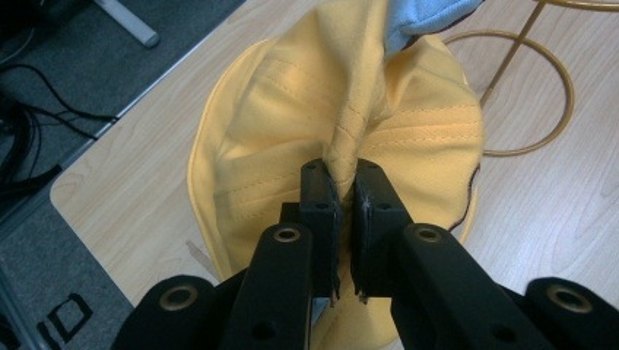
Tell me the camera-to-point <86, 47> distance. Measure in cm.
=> About 133.3 centimeters from the camera.
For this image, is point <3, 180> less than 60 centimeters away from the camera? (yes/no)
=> No.
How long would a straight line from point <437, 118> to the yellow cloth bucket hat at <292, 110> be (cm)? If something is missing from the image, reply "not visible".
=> 6.2 centimeters or so.
